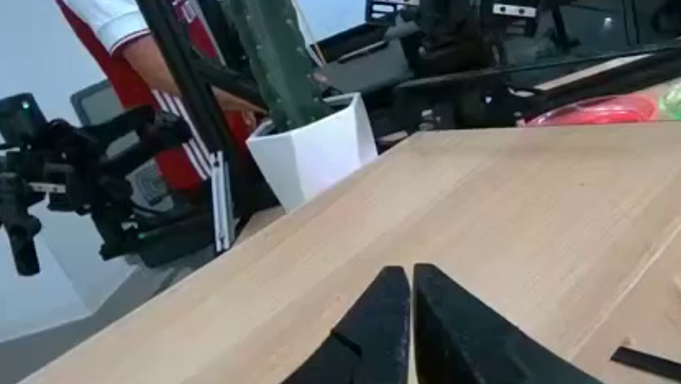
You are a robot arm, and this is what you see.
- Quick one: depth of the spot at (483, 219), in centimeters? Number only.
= 20.9
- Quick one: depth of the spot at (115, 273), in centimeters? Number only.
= 343.9
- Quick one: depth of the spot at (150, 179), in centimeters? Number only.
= 93.0
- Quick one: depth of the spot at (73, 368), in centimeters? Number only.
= 22.7
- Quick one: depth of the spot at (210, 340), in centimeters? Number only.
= 20.0
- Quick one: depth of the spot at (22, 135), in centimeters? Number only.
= 75.3
